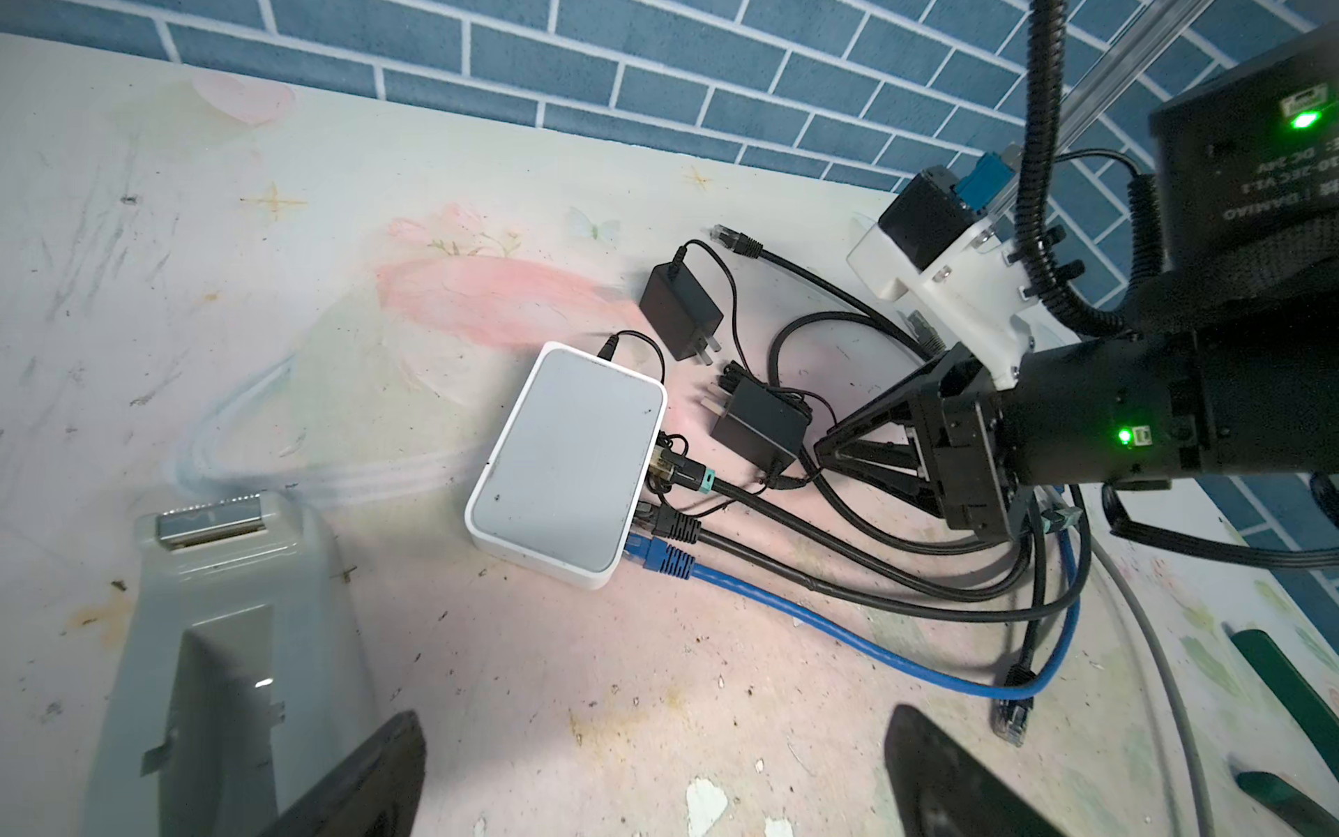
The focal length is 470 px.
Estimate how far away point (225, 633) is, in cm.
14.9
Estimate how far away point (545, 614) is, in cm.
21.6
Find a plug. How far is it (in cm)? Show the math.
Location: (676, 303)
Endpoints: (654, 329), (710, 298)
Size in the image = sqrt((710 - 654)^2 + (329 - 298)^2) = 64 px
Actual size ≈ 4.3 cm
Depth = focal length * actual size / size in the image = 470 * 4.3 / 64 = 31.6 cm
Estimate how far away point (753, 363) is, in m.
0.344
